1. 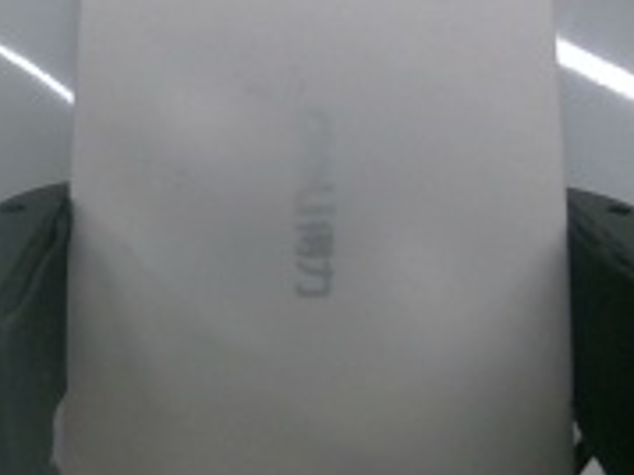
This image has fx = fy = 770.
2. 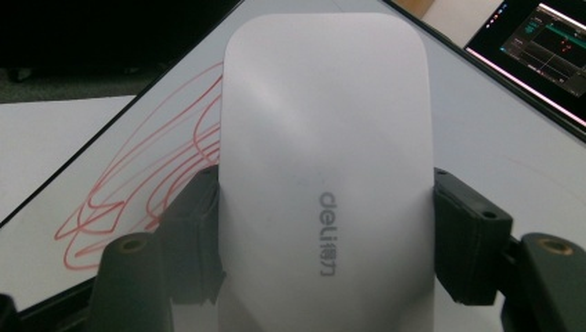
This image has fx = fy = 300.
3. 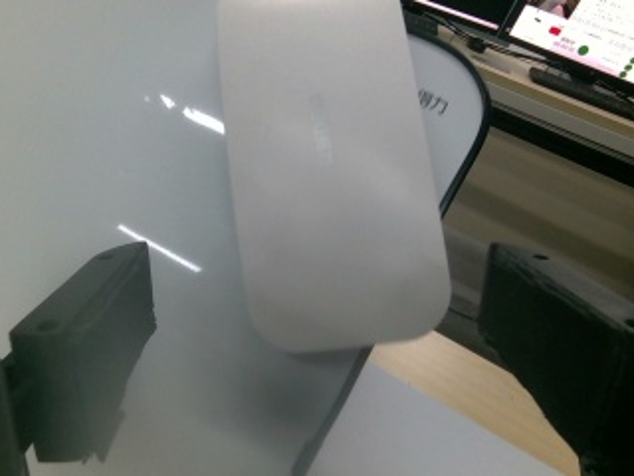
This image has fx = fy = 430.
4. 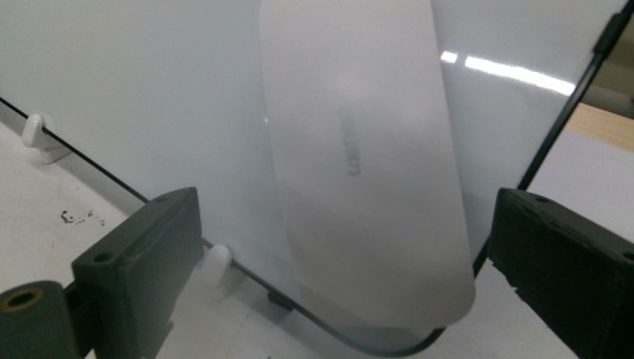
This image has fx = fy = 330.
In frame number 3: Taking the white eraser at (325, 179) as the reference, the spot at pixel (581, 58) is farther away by 124.8 cm.
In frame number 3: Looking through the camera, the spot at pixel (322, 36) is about 15.6 cm away.
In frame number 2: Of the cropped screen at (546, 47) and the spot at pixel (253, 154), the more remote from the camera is the cropped screen at (546, 47).
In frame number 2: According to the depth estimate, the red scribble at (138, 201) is 17.0 cm from the camera.
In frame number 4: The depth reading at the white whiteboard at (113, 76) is 18.7 cm.
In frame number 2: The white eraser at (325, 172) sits 8.3 cm from the camera.
